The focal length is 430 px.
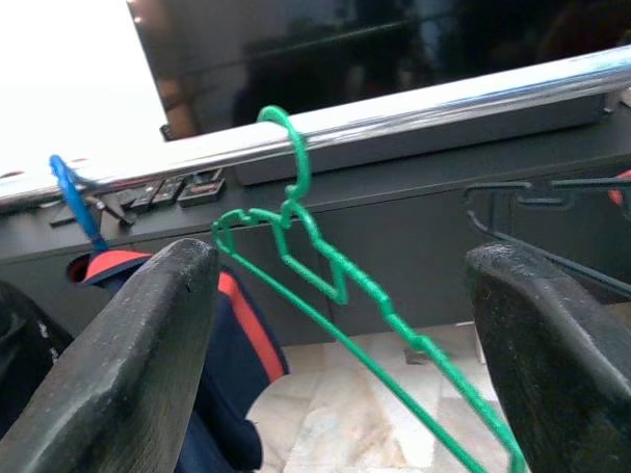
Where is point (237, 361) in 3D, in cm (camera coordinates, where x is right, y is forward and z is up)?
(-6.1, 33.4, -9.8)

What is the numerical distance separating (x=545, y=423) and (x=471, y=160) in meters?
0.825

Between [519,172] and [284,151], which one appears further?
[519,172]

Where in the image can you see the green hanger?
[310,243]

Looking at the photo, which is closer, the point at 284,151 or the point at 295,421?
the point at 284,151

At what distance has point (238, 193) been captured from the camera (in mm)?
921

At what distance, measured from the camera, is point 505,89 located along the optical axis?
228 millimetres

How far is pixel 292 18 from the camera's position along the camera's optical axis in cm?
86.4

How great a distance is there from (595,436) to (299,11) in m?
0.936

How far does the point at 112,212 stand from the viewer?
89.6cm

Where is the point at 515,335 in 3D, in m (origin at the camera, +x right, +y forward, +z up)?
(0.037, 0.078, -0.018)

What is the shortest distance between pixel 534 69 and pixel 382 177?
0.615 meters

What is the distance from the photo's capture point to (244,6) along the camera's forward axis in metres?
0.853

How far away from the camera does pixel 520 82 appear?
0.227 m

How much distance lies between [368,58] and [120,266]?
2.569ft

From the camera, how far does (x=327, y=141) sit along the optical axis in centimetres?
24.6

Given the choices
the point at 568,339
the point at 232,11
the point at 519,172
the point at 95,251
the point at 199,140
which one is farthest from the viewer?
the point at 232,11

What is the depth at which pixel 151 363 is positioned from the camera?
0.061m
